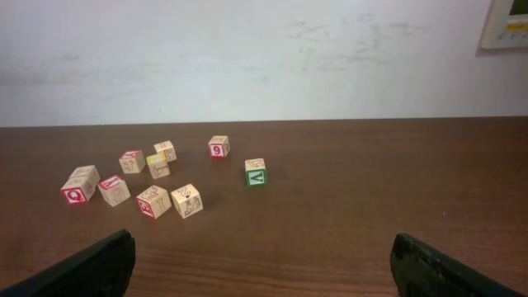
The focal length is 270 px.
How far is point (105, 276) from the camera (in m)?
0.078
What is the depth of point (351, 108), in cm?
59.8
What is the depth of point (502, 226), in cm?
30.9
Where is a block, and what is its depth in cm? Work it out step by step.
Location: (186, 197)
Endpoints: (181, 187), (193, 213)
Size in pixels = sqrt((193 - 181)^2 + (213 - 187)^2) = 29 px
Physical size: about 4.0 cm
Depth = focal length * physical size / size in pixels = 270 * 4.0 / 29 = 37.2 cm
